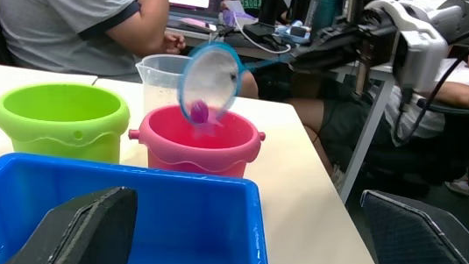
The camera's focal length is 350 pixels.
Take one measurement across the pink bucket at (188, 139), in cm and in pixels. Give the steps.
True size ≈ 12.5 cm
Edges: (129, 133), (259, 147)
Size in the image = √((259 - 129)² + (147 - 133)²) = 131 px
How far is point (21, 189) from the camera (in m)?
0.259
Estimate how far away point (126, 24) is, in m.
0.864
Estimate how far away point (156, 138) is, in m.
0.309
